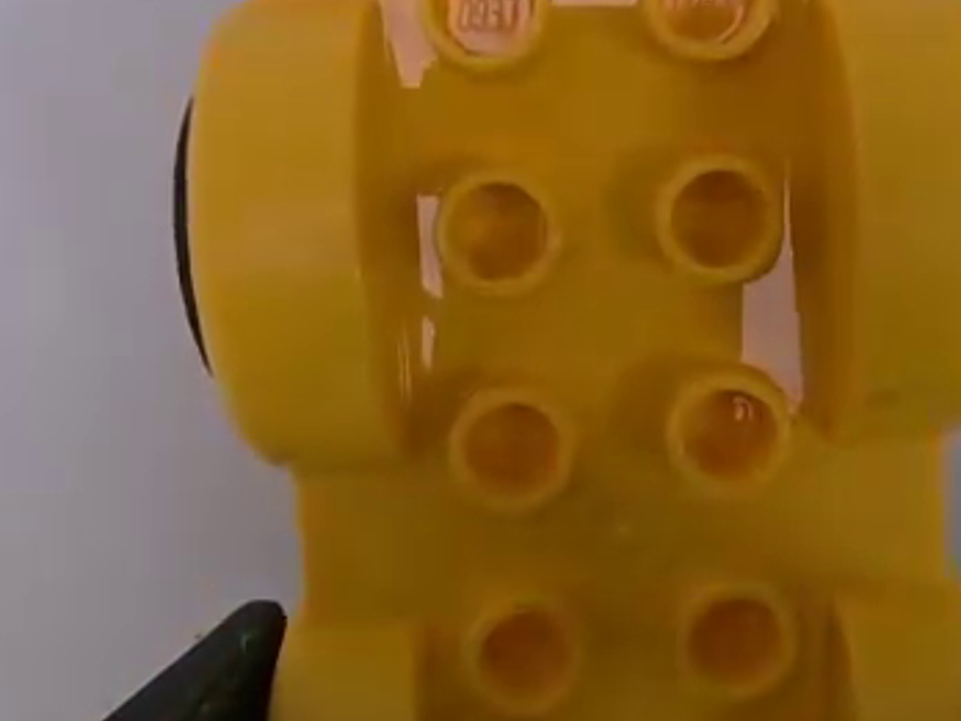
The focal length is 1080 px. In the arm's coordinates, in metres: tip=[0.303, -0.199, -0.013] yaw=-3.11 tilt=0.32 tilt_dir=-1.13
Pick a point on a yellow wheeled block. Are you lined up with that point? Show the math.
Yellow wheeled block: at (636, 667)
Where the gripper would land: (625, 669)
Error right in the picture ~ 0.002 m
Error up in the picture ~ 0.008 m
Picture right, in the arm's axes = (cos(yaw), sin(yaw)) = (cos(-3.11), sin(-3.11)) = (-1.000, -0.032)
Picture up, in the arm's axes = (-sin(yaw), cos(yaw)) = (0.032, -1.000)
Move = error right * picture right + error up * picture up = 0.002 * (-1.000, -0.032) + 0.008 * (0.032, -1.000) = (-0.002, -0.008) m
Target = tip + move = (0.303, -0.199) + (-0.002, -0.008) = (0.301, -0.207) m
Length of the move = sqrt((-0.002)**2 + (-0.008)**2) = 0.008 m
Lined up (within 0.02 m)? 0.008 < 0.02, so yes
